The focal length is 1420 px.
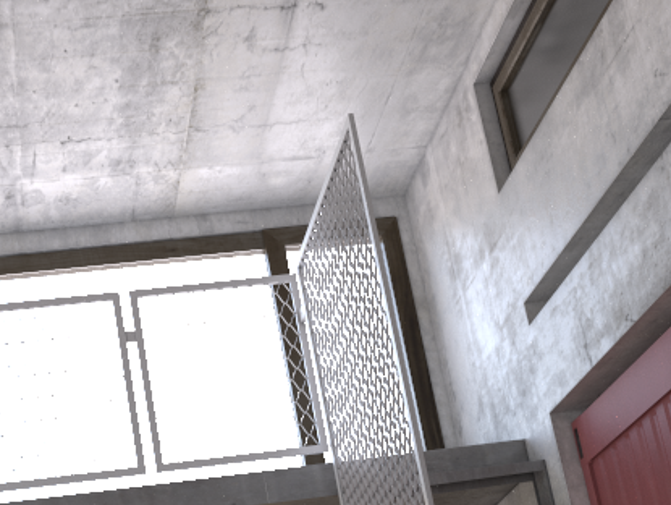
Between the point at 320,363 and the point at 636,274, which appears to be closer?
the point at 636,274

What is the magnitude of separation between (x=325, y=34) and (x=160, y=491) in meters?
2.27

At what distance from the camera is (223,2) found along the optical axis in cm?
657

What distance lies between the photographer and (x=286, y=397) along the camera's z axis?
7.95 m

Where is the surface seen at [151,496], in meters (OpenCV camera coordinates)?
(-0.86, 1.12, 6.50)

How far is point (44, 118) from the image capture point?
710cm

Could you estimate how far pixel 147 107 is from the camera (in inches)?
284

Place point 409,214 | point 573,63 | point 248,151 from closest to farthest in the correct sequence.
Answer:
1. point 573,63
2. point 248,151
3. point 409,214

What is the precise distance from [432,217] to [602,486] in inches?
87.9

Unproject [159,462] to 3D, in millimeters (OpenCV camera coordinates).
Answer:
(-825, 972, 6581)

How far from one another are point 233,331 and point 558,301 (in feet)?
7.35

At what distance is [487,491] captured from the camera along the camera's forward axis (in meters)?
7.13

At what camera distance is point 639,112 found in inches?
221

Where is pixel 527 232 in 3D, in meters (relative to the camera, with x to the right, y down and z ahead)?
(0.88, -0.08, 6.79)

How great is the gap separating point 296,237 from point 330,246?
2035 mm

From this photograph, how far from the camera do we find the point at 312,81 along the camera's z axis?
24.0 ft

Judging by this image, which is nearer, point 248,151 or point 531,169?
point 531,169

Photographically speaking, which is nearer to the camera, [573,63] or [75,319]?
[573,63]

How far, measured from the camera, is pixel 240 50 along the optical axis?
693 centimetres

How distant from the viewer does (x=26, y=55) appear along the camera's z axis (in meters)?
6.61

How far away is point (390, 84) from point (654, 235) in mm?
2274

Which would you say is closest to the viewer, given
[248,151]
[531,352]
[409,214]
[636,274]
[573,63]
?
[636,274]

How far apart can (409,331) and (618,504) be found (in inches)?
88.1
